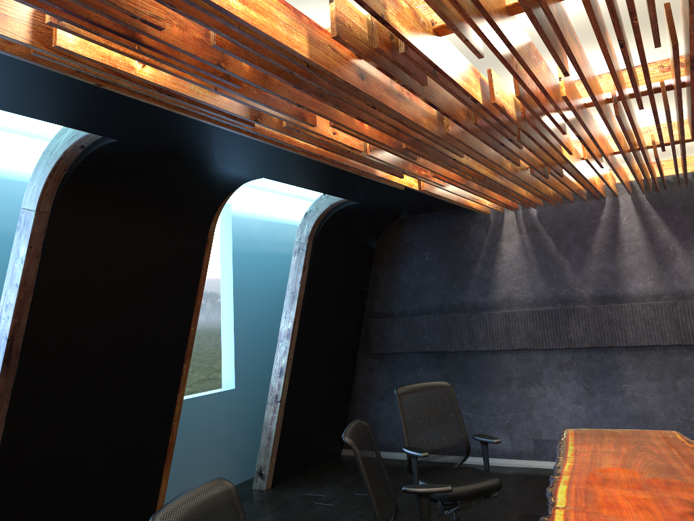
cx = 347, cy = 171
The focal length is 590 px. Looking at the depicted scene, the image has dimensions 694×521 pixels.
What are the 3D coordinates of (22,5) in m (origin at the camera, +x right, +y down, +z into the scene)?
(-1.23, -0.63, 2.25)

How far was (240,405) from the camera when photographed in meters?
7.13

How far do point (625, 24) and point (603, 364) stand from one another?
166 inches

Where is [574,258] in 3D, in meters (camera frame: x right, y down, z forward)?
(2.64, 1.02, 6.91)

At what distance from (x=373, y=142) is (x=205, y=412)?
430 centimetres

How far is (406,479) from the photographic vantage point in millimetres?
6597

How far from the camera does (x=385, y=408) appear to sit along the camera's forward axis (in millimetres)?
7749

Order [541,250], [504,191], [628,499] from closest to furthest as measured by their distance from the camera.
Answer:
[628,499] → [504,191] → [541,250]

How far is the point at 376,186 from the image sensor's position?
231 inches

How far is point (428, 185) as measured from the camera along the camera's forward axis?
5656 millimetres

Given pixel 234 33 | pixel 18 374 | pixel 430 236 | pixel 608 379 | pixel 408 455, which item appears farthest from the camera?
pixel 430 236

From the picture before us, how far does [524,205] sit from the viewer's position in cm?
686

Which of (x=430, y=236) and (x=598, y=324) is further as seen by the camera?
(x=430, y=236)

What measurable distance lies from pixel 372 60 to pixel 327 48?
237mm

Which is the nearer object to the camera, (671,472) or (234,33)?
(234,33)

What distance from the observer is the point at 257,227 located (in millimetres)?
7983

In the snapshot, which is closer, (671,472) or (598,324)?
(671,472)

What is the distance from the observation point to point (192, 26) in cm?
245

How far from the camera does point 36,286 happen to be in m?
4.05

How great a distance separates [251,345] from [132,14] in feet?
19.9

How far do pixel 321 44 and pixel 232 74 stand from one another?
42 cm

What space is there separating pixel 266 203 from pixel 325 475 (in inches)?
137

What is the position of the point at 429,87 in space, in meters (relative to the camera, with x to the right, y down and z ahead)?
(0.44, -0.45, 3.20)
